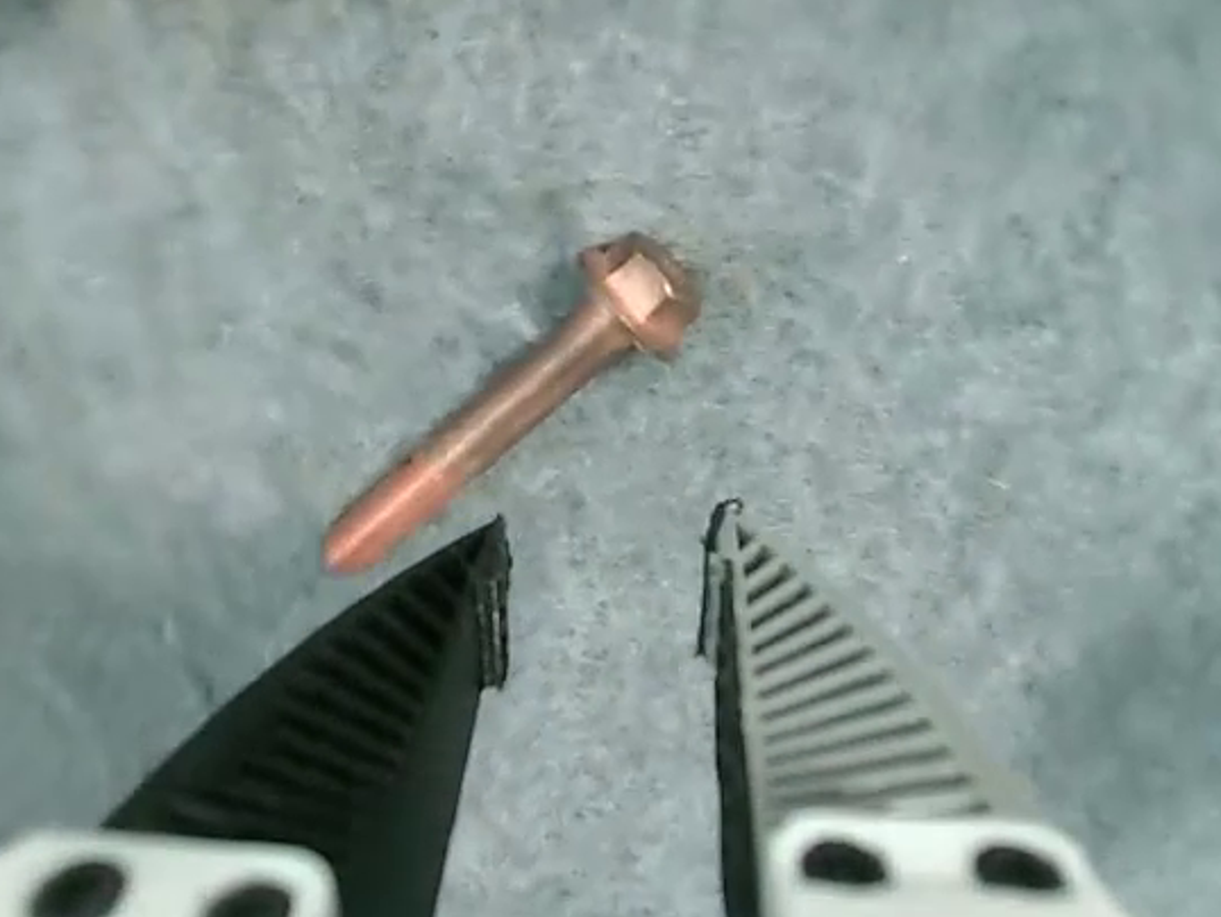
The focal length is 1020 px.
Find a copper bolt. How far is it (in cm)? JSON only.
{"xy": [514, 402], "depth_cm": 16.3}
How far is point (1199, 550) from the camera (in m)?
0.179
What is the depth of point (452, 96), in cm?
14.9
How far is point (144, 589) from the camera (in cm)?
18.2
